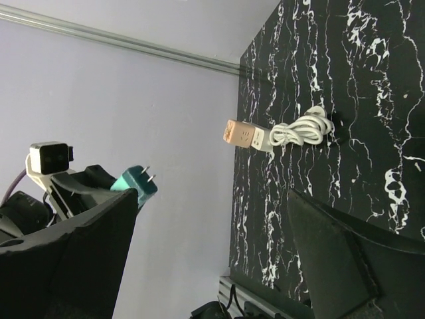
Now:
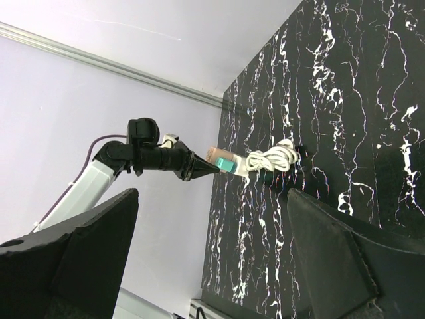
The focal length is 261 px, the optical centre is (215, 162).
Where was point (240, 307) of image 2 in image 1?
[271, 290]
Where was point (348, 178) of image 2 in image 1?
[399, 151]
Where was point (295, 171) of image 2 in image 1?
[328, 143]
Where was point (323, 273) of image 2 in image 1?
on the gripper
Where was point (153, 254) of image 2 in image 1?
[178, 234]
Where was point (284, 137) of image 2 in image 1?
[313, 104]
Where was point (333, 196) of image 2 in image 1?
[379, 173]
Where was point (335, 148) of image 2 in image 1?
[380, 114]
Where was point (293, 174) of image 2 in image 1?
[325, 147]
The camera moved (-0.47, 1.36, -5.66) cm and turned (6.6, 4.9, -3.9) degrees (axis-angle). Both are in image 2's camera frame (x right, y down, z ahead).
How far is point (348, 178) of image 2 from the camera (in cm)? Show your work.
In image 1: (399, 151)
Lens distortion: small
With the camera's turn undone = (399, 151) rotated by (-6.6, -4.9, 3.9) degrees = (367, 192)
Parallax in x = 367 - 348 = 19 px
Pixels from centre = 367 - 215 = 152 px
Depth = (focal length * move right - pixels from centre * move ahead) / parallax = (261 * (-0.47) - 152 * (-5.66)) / 19 = (-122.67 - (-860.32)) / 19 = 737.65 / 19 = 38.8 cm
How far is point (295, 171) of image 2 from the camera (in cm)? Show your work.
In image 1: (328, 143)
Lens distortion: small
With the camera's turn undone = (328, 143) rotated by (-6.6, -4.9, 3.9) degrees = (302, 180)
Parallax in y = 180 - 171 = 9 px, too small to triangulate
Depth: about 50.3 cm
